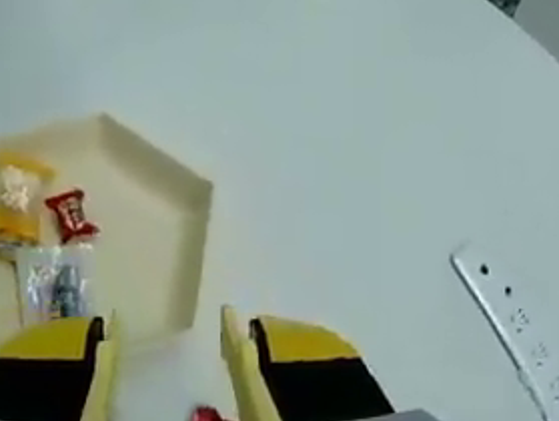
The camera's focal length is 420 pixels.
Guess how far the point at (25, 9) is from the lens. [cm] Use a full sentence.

The distance from the camera to the point at (25, 9) comes out to 44.0 cm.

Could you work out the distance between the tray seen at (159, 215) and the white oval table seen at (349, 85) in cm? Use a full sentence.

The 3D distance between the tray seen at (159, 215) and the white oval table seen at (349, 85) comes to 27.8 cm.

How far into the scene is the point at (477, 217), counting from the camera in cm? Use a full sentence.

The distance from the camera to the point at (477, 217) is 40.0 cm.

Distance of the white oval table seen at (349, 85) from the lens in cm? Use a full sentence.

The camera sees the white oval table seen at (349, 85) at a depth of 47.3 cm.

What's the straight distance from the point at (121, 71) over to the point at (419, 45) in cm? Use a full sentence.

From the point at (121, 71) to the point at (419, 45) it is 42.7 cm.

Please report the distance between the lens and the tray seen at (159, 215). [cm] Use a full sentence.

The estimated depth of the tray seen at (159, 215) from the camera is 31.5 cm.

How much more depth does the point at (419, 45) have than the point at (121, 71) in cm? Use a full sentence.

How much farther the point at (419, 45) is than the point at (121, 71) from the camera: 16.7 cm.

